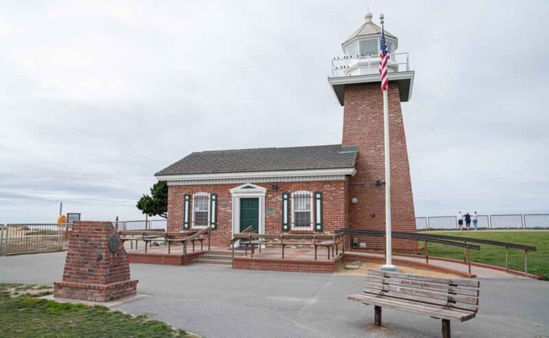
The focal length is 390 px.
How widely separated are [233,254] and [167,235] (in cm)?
292

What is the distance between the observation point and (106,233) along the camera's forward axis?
7859 millimetres

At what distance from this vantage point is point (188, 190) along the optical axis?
1800 centimetres

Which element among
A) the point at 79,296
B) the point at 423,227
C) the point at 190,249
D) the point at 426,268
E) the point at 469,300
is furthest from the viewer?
the point at 423,227

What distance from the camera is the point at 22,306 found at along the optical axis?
723cm

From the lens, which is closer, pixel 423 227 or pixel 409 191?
pixel 409 191

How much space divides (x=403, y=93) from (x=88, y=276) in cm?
1630

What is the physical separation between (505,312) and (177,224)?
1387 cm

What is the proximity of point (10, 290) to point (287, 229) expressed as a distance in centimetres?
978

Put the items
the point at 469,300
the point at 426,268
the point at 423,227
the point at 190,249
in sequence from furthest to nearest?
the point at 423,227 → the point at 190,249 → the point at 426,268 → the point at 469,300

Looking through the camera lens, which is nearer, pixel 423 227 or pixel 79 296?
pixel 79 296

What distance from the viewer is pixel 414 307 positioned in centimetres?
557

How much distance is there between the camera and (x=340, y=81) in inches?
716

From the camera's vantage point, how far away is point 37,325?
5926 mm

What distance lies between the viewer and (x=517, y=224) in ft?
93.7

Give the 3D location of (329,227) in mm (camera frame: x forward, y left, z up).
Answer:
(15570, -2163, -2326)

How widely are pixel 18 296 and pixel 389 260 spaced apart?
864 centimetres

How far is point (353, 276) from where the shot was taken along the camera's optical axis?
11.0 meters

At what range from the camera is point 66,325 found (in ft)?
19.4

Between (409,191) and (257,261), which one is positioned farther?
(409,191)

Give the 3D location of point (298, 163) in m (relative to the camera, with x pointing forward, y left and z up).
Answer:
(16.92, -1.02, 0.25)

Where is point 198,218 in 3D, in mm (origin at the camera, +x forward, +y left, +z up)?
(17734, 3424, -2216)

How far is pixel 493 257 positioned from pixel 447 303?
454 inches
